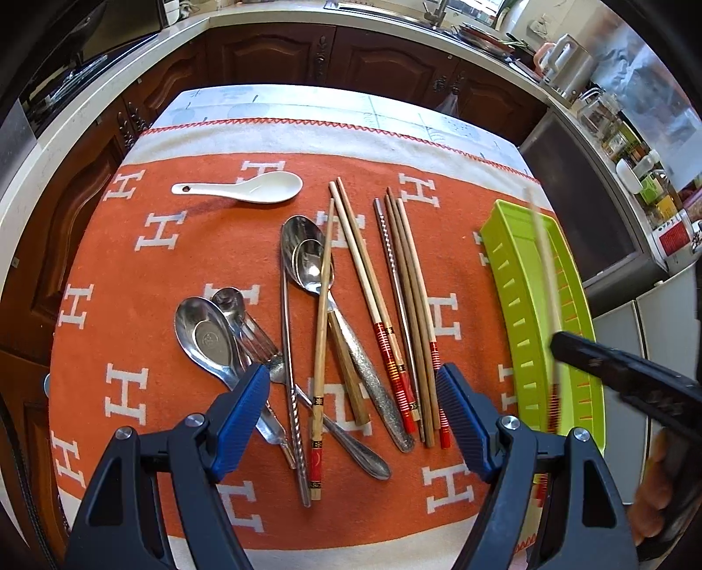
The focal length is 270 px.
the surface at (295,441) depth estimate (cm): 16.0
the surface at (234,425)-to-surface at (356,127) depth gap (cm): 23.3
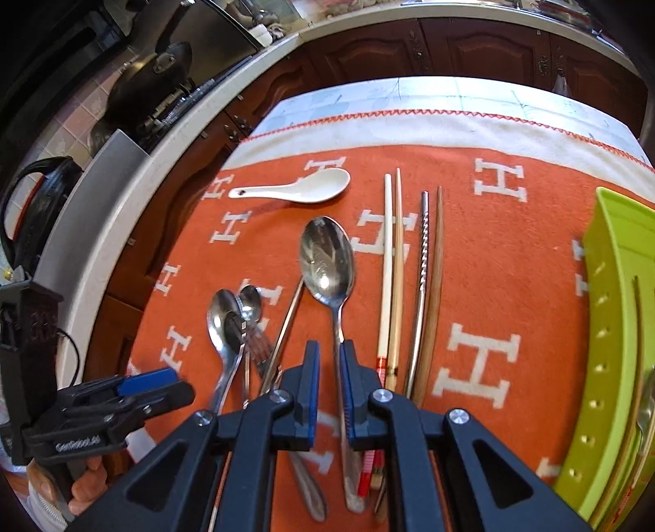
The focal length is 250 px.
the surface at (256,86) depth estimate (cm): 43.2
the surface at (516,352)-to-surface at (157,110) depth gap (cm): 34.7
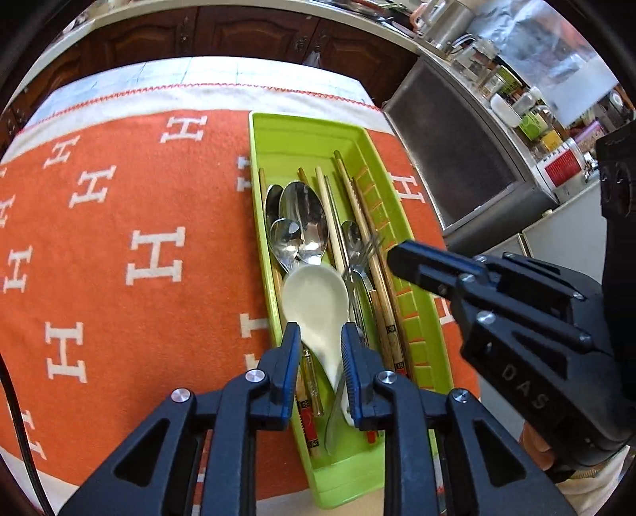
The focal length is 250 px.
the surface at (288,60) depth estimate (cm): 57.2
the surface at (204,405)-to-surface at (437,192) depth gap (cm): 56.3
